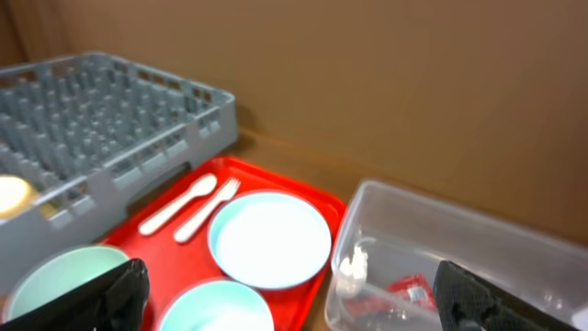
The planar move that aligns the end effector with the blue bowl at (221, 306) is 8.4 cm left and 23.2 cm down.
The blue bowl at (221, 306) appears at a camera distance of 35.6 cm.
